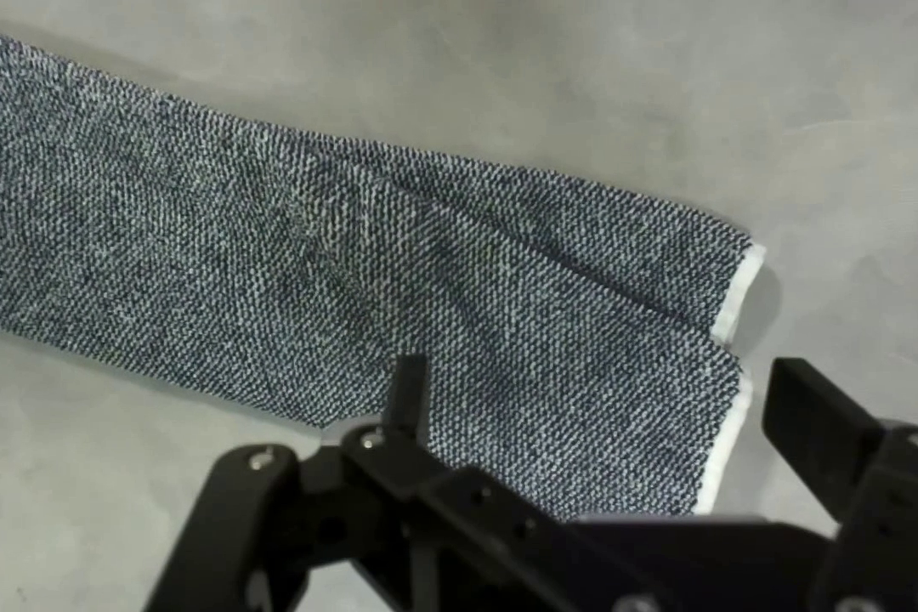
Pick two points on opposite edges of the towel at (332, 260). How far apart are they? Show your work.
Actual size ~ 13.7 cm
Opposite edges: (292, 418), (363, 140)
Apparent size = sqrt((363 - 292)**2 + (418 - 140)**2) = 287 px
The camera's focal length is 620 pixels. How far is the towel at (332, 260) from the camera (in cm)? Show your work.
Depth = focal length * actual size / apparent size = 620 * 13.7 / 287 = 29.6 cm
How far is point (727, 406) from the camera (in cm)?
26.8
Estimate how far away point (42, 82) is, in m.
0.282
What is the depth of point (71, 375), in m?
0.337
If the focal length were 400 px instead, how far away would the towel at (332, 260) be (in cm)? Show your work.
Depth = focal length * actual size / apparent size = 400 * 13.7 / 287 = 19.1 cm
